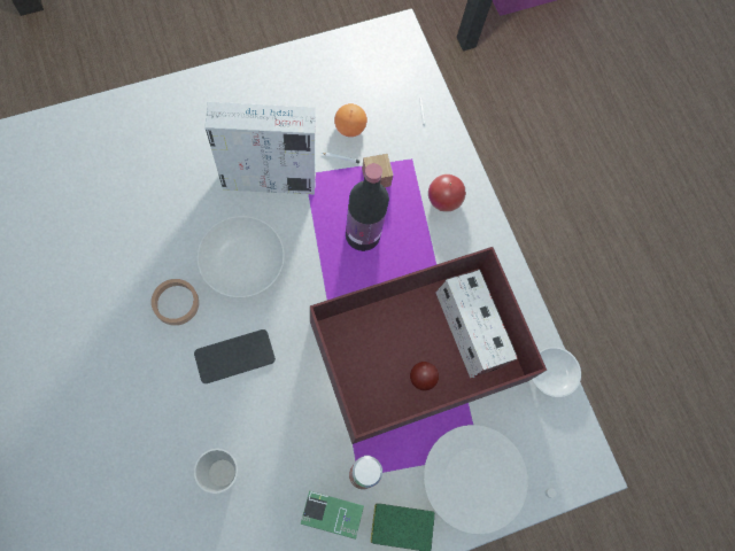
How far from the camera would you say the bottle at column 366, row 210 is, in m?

1.32 metres

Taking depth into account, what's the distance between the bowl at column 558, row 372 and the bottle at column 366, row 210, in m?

0.52 metres

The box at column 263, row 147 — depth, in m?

1.34 metres

